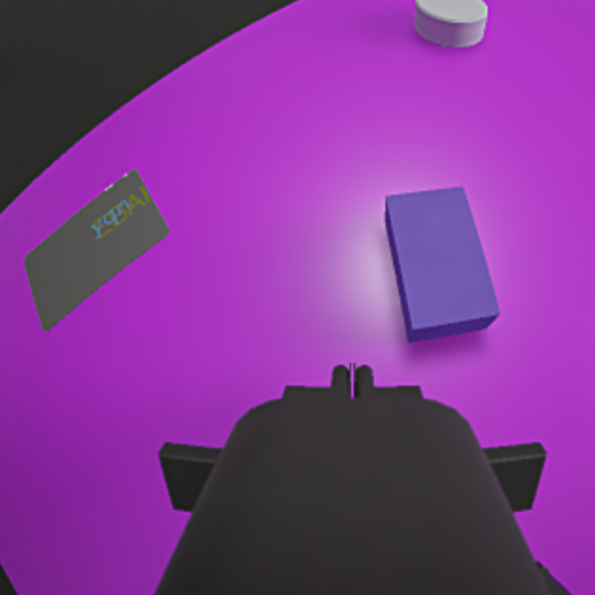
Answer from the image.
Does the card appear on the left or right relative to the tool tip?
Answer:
left
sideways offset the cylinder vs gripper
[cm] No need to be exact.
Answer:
right by 6 cm
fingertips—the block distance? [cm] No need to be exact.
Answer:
5 cm
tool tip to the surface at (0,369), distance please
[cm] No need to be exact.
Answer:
19 cm
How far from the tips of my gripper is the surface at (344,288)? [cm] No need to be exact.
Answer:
4 cm
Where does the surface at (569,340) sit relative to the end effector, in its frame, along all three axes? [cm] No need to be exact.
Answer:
right by 9 cm, then up by 1 cm, then forward by 2 cm
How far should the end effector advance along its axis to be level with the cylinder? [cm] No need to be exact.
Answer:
10 cm
